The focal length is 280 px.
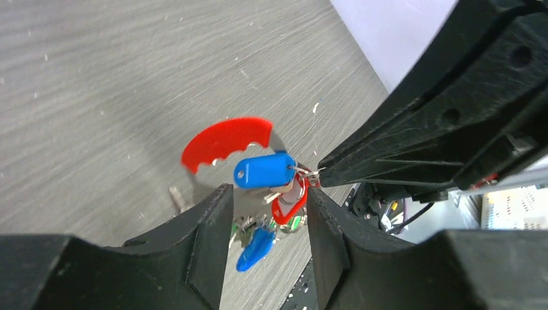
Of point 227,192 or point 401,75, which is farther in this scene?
point 401,75

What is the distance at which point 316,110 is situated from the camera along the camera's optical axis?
503 millimetres

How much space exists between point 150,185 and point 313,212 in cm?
23.0

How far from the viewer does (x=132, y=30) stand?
33.3cm

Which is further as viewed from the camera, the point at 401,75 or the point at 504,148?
the point at 401,75

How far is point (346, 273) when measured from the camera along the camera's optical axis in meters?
0.07

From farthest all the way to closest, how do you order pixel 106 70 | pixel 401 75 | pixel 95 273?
pixel 401 75 > pixel 106 70 > pixel 95 273

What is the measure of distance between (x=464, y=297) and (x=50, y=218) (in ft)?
0.98

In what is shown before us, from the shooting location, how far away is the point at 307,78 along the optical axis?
1.685 ft

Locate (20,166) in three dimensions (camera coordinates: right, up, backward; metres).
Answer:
(-0.216, -0.008, -0.235)

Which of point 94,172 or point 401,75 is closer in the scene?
point 94,172

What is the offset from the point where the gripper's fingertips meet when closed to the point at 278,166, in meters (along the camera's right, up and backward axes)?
(0.006, 0.011, -0.036)

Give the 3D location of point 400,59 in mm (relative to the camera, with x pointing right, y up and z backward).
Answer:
(305, 233, -666)

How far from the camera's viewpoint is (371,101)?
2.081ft

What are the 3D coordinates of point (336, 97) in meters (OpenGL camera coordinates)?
(0.124, 0.118, -0.554)

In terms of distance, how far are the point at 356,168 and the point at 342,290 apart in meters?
0.10

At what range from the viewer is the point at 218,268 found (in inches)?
4.26

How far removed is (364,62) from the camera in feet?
2.20

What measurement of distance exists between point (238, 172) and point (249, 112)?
220mm

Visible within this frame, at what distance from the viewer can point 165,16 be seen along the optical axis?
0.37m

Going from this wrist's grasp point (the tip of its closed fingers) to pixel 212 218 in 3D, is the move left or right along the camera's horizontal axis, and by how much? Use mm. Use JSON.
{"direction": "left", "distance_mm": 19}

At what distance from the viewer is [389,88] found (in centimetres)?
71.8

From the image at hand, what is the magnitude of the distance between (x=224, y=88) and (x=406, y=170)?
0.29 m

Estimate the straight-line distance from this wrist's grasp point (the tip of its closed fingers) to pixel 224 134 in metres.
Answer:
0.09

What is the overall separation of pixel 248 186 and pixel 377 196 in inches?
15.09

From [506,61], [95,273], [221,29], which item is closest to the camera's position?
[95,273]

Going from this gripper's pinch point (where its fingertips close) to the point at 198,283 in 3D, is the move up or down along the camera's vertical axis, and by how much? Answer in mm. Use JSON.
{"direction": "down", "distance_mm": 18}
